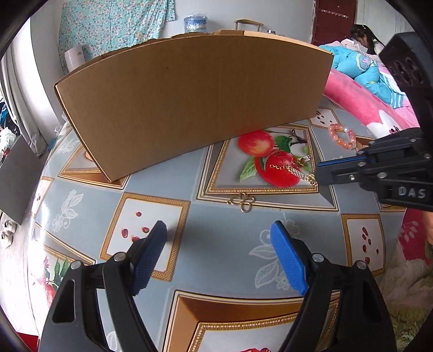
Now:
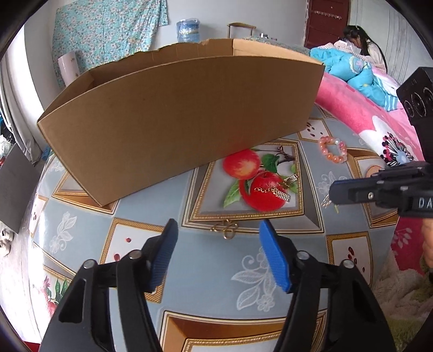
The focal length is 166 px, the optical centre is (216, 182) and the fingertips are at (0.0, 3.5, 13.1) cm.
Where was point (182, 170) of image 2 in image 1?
[197, 146]
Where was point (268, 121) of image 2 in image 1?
[281, 104]
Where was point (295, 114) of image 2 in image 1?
[306, 101]
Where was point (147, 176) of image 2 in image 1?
[161, 151]
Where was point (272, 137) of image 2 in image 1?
[284, 121]
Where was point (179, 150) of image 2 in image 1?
[196, 124]
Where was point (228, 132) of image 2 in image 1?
[244, 110]
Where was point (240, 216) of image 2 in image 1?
[256, 190]
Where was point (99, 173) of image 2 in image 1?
[113, 143]
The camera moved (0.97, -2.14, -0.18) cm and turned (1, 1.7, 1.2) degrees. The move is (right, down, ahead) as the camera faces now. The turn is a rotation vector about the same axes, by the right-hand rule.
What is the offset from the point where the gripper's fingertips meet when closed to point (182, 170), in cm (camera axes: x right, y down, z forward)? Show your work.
Match in image 1: (197, 146)
Lens distortion: small
Corrected for the turn = (197, 146) rotated by (-1, -1.7, -1.2) degrees = (191, 149)
Parallax in y = 149 - 170 = -21 px
Pixels from centre = 149 - 182 = -33 px
Depth = (focal length * move down - pixels from centre * move ahead) / parallax = (166 * (-2.14) - (-33) * (-0.18)) / (-21) = (-355.24 - 5.94) / (-21) = -361.18 / (-21) = 17.2 cm
Right of the camera = (x - centre x) * depth / focal length = (182 - 216) * 17.2 / 166 = -3.5 cm
Down from the camera = (y - centre y) * depth / focal length = (170 - 182) * 17.2 / 166 = -1.2 cm
Offset = (right, down, depth) - fingertips = (-3.5, -1.2, 17.2) - (0.0, 3.5, 13.1) = (-3.5, -4.7, 4.1) cm
Between the fingers? no
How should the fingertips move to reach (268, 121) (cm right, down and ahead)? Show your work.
Match in image 1: (281, 104)
Lens distortion: too large to triangulate
Depth: about 17.5 cm
Right of the camera: about 5.9 cm
Down from the camera: about -6.9 cm
Offset = (right, down, depth) - fingertips = (5.9, -6.9, 17.5) - (0.0, 3.5, 13.1) = (5.9, -10.4, 4.4) cm
Between the fingers? no
